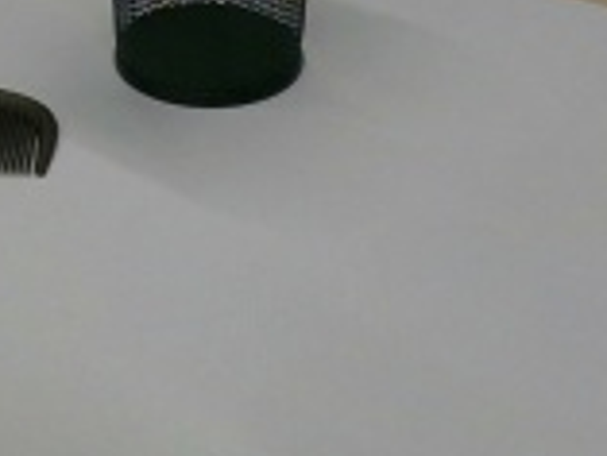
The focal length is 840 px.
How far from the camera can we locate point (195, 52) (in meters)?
0.330

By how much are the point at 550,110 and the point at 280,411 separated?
0.197 m

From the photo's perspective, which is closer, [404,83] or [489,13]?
[404,83]

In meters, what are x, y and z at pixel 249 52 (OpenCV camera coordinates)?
(-0.022, -0.070, 0.337)

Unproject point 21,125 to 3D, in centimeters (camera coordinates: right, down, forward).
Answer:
(-11.0, -4.0, 31.9)

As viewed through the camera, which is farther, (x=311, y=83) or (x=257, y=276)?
(x=311, y=83)

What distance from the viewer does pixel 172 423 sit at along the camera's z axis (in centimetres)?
22.3

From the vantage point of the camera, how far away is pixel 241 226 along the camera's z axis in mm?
289

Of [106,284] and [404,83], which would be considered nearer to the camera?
[106,284]

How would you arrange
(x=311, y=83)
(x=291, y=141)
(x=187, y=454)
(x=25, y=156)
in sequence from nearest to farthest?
(x=187, y=454), (x=25, y=156), (x=291, y=141), (x=311, y=83)

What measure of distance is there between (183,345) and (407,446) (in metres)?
0.070

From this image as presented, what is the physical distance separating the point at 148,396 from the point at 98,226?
3.01 inches

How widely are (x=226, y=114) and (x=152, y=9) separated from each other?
0.164 ft

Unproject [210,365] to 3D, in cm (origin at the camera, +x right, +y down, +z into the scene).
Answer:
(-2.7, 4.0, 24.1)

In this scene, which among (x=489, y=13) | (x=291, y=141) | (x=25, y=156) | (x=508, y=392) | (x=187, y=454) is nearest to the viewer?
(x=187, y=454)

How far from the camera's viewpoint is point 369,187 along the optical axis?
312 mm

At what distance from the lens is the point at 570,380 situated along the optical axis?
249mm

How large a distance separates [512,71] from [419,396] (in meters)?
0.196

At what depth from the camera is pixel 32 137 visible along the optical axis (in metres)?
0.315

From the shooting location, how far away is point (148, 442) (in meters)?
0.218

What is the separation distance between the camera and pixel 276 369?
0.241m

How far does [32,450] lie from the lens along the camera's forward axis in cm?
21.2

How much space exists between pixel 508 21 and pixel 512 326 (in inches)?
8.20
